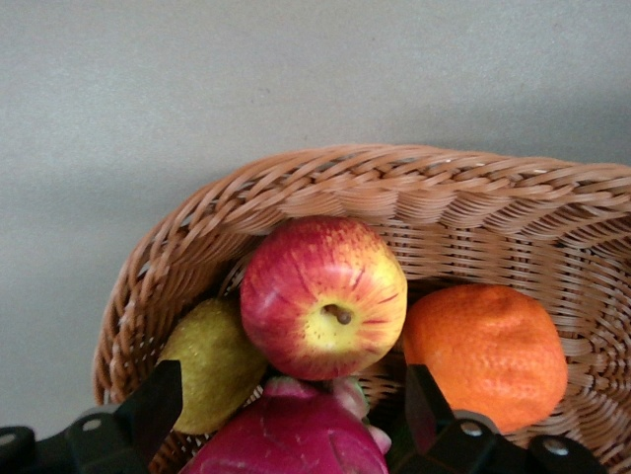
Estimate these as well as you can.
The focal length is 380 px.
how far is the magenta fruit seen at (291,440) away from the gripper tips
2 centimetres
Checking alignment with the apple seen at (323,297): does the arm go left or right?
right
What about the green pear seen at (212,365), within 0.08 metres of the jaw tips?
yes
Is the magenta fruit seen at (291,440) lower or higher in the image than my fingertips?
lower
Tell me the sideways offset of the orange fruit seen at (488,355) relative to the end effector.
8 centimetres right
